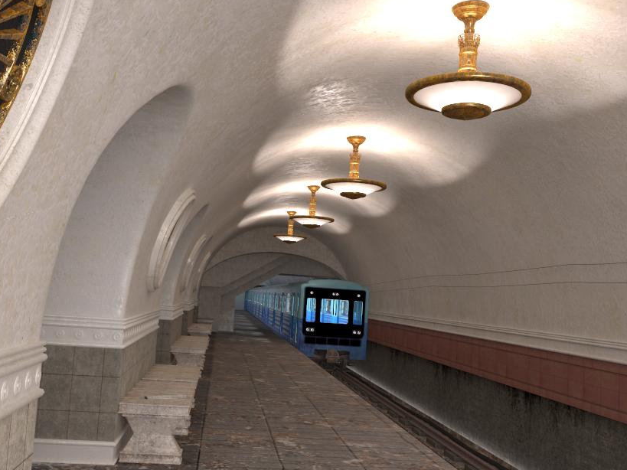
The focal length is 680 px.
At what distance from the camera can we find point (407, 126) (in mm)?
9543

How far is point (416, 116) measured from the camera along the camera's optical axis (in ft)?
29.6

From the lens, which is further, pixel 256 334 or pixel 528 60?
pixel 256 334

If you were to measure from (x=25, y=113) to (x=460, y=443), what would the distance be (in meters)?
11.9

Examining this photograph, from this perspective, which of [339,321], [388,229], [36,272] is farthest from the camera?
[339,321]

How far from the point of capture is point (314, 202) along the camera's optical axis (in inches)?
598

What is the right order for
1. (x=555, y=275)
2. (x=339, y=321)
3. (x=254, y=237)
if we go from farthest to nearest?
(x=254, y=237), (x=339, y=321), (x=555, y=275)

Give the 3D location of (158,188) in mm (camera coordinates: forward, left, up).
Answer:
(5640, 1302, 388)

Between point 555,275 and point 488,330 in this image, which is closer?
point 555,275

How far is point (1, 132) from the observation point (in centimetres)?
199

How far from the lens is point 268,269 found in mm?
26173

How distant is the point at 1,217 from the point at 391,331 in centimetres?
1716

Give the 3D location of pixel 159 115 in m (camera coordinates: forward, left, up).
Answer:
(5.02, 1.15, 0.89)

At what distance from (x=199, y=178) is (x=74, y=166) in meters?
4.71

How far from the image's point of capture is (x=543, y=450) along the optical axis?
1010 centimetres

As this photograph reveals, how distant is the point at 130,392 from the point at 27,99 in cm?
485

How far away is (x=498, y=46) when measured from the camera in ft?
21.2

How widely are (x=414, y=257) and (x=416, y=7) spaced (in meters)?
10.6

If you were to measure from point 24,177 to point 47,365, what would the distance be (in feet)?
12.2

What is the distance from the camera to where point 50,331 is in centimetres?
569

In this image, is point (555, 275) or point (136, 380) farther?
point (555, 275)

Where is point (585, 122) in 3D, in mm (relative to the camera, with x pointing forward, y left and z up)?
(7103, -2789, 1160)

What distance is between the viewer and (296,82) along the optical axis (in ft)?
22.3
